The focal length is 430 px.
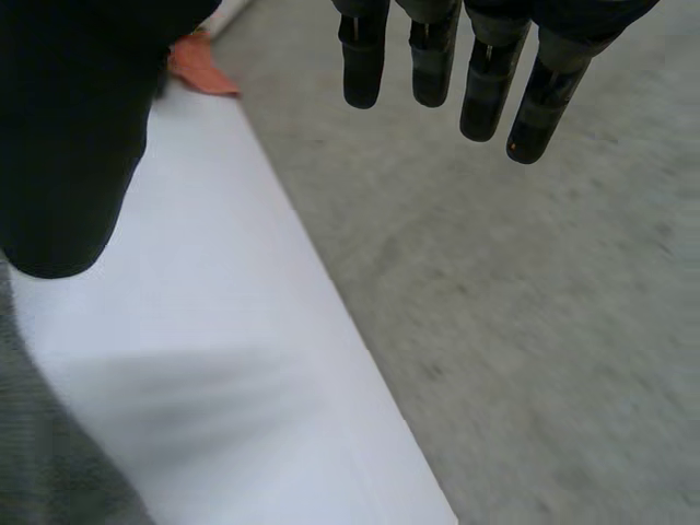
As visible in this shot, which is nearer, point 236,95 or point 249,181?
point 249,181

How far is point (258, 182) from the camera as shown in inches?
27.31

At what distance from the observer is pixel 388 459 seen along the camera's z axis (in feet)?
1.67

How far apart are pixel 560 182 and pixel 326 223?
35.3 centimetres

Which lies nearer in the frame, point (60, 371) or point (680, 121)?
point (60, 371)

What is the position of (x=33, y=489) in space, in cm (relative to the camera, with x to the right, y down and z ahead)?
(-15.7, 11.6, 21.5)

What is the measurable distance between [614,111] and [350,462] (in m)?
0.53

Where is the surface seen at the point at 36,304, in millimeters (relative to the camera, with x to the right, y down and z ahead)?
(-199, 29, 274)

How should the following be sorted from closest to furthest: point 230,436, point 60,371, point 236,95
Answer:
point 60,371 → point 230,436 → point 236,95

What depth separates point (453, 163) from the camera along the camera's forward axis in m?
0.63

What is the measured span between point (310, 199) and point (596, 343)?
0.47m

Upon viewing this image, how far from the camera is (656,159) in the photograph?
51.0 cm

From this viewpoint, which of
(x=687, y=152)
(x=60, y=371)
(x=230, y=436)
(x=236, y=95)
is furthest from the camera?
(x=236, y=95)

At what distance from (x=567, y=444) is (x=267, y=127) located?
68.8cm

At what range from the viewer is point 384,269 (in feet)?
2.16

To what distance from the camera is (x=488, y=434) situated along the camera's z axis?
561 millimetres

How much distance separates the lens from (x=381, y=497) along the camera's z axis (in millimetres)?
451

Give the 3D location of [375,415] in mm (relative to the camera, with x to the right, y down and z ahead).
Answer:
(38, 200, 551)

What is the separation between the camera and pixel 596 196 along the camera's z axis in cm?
53.6

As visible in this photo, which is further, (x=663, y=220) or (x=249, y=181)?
(x=249, y=181)

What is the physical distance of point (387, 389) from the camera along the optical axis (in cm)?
62.7

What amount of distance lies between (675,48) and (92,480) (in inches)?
28.14

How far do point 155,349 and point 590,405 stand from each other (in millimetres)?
487
